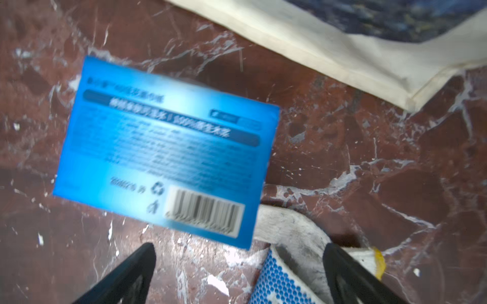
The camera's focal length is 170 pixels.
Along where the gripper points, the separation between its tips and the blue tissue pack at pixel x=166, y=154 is 3.2 cm.
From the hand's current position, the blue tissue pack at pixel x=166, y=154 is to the left.
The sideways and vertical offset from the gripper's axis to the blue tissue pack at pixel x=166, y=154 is 4.5 cm to the left and 3.9 cm up.
